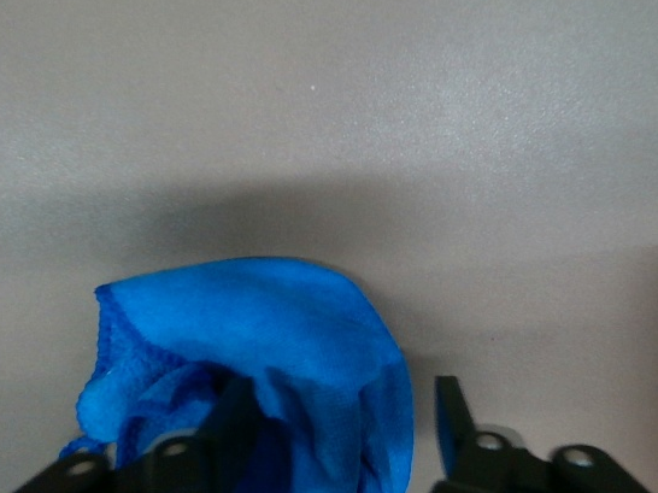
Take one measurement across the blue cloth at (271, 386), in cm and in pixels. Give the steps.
Physical span ≈ 12.2 cm
Edges: (86, 386), (410, 386)
Span in the image = 410 - 86 = 324 px
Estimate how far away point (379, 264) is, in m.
0.18
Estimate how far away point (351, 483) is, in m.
0.14
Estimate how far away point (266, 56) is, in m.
0.17
